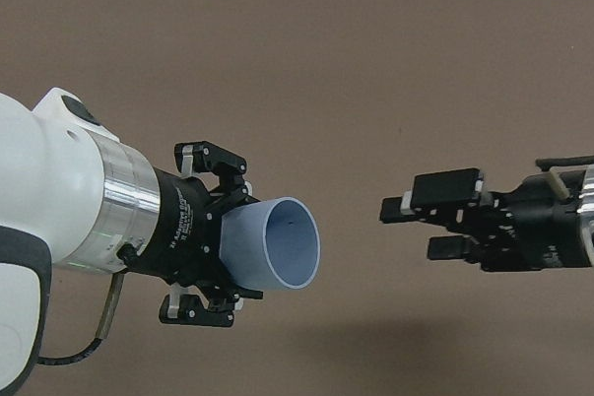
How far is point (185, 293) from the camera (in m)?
0.51
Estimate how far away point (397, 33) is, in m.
0.88
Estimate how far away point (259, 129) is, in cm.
87.6
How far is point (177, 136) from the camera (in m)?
0.87
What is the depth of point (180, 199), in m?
0.46
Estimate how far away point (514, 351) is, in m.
0.85
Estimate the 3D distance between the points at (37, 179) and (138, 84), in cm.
59.3
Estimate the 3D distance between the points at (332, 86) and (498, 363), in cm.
41.9
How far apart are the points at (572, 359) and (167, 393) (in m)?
0.51
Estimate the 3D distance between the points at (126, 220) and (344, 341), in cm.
46.4
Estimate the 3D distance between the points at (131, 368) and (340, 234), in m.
0.31
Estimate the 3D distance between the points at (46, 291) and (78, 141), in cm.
8.9
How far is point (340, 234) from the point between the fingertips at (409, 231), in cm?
26.4
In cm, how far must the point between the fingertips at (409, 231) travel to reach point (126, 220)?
27.0
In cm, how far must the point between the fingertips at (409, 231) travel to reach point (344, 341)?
27.5
